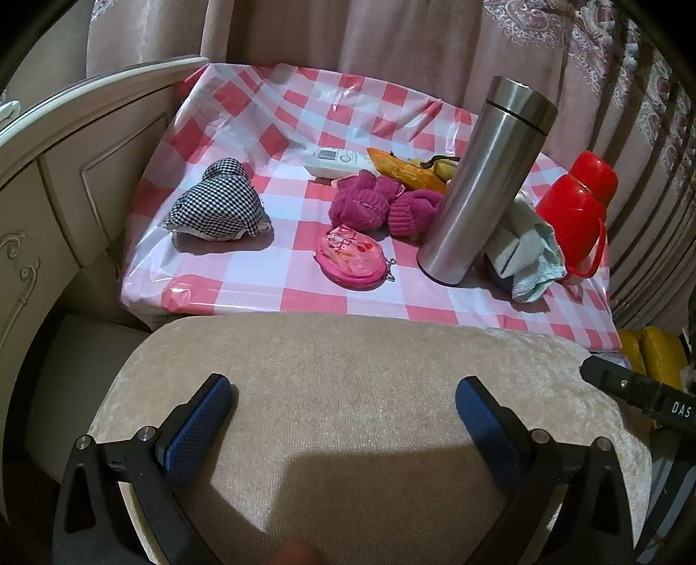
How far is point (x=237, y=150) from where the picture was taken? 0.326m
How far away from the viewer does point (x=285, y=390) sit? 0.124m
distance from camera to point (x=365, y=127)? 0.530m
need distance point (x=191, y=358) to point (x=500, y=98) 0.286m
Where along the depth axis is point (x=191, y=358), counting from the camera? 0.138m
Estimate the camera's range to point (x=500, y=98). 0.137m
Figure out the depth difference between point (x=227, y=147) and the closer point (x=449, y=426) 0.208m
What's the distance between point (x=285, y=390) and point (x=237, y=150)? 0.356m
